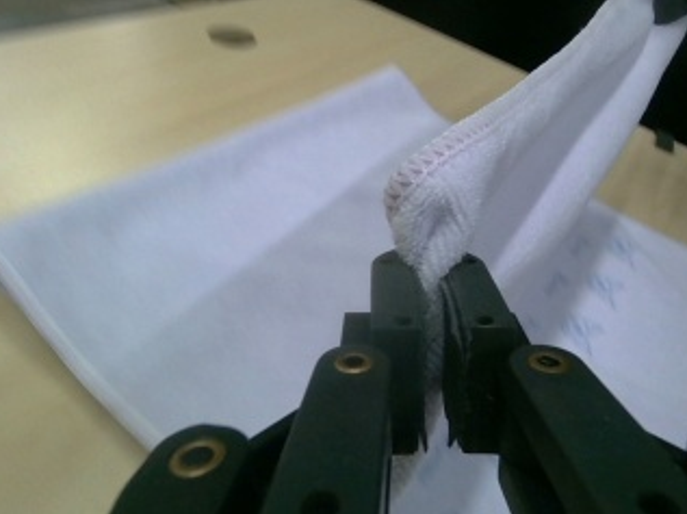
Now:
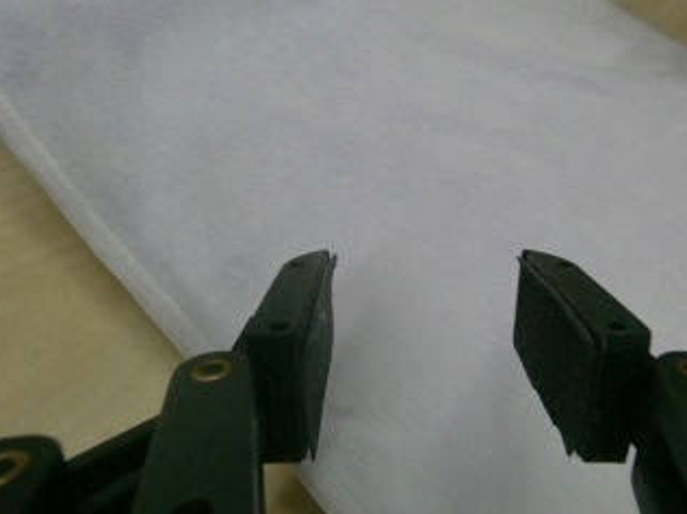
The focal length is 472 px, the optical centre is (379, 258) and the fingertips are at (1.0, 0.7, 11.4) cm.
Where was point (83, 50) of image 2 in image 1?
[77, 241]
